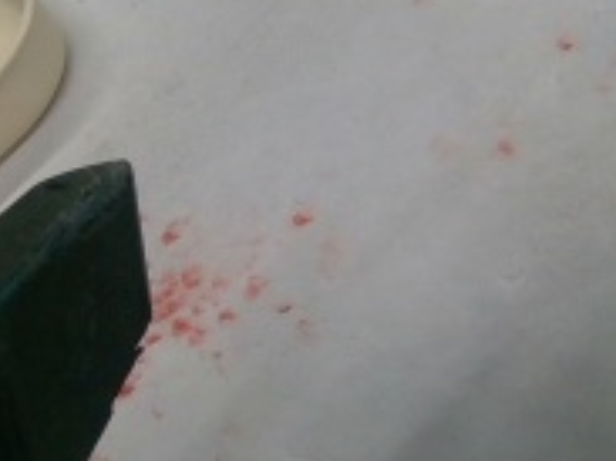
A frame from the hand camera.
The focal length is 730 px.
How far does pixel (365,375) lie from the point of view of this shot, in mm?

135 mm

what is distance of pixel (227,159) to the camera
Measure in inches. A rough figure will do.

7 in

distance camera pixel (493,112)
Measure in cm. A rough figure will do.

15 cm

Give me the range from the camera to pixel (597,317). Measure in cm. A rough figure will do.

12 cm

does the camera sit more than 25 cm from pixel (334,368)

no

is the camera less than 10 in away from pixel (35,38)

yes

